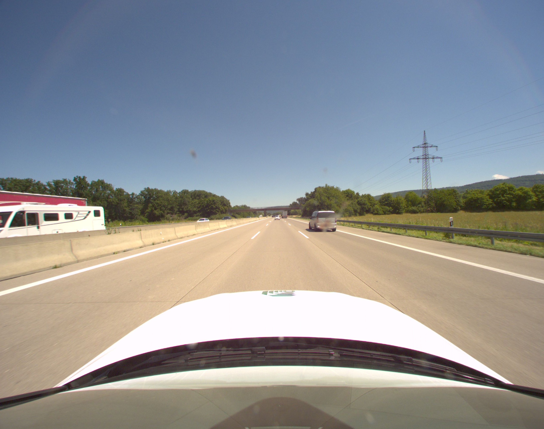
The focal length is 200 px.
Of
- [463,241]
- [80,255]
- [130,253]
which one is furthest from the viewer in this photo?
[463,241]

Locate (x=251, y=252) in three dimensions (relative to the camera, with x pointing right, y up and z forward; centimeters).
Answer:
(-97, -159, 828)

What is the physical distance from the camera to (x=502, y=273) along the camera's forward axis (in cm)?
504

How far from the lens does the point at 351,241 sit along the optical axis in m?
11.3

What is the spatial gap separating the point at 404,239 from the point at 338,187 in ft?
229

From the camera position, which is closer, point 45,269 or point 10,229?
point 45,269

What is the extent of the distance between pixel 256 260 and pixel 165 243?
293 inches

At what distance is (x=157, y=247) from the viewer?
10.2m

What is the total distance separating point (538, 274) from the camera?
4931mm

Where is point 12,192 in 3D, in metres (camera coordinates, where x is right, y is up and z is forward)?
(-19.46, 1.50, 15.03)

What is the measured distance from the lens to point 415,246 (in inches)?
371

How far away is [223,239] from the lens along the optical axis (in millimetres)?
13017

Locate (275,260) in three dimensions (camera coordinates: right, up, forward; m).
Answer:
(-0.01, -1.56, 6.74)

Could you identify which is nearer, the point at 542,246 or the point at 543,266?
the point at 543,266

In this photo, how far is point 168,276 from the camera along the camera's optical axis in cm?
517

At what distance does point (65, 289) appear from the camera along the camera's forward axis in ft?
14.3

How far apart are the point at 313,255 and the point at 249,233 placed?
10.2 m

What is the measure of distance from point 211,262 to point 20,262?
4.98 m

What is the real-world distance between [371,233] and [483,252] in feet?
27.9

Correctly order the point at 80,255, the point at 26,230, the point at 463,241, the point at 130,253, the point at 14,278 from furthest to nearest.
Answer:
the point at 26,230 → the point at 463,241 → the point at 130,253 → the point at 80,255 → the point at 14,278

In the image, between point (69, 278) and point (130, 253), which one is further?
point (130, 253)

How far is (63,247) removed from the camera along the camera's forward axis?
265 inches

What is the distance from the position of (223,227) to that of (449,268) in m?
23.1
